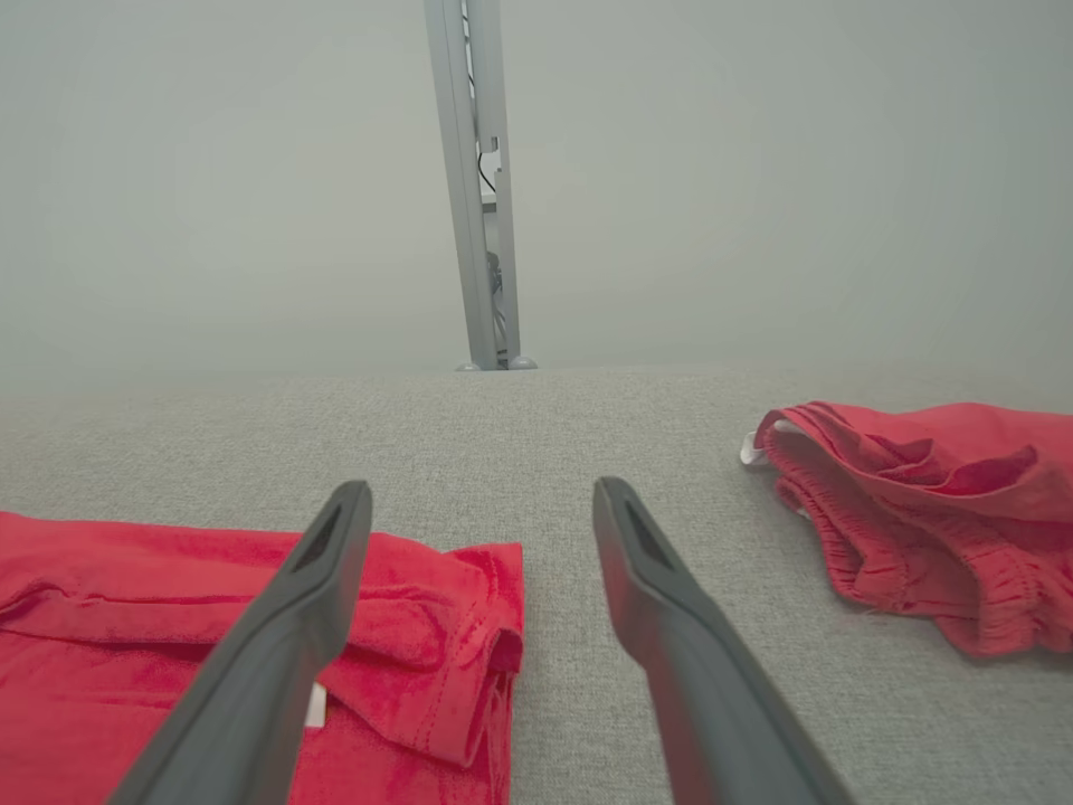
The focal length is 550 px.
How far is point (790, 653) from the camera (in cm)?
19.7
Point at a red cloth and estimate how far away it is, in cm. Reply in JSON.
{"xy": [998, 515], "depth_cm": 17.8}
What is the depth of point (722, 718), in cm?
6.2
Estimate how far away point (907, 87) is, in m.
0.53
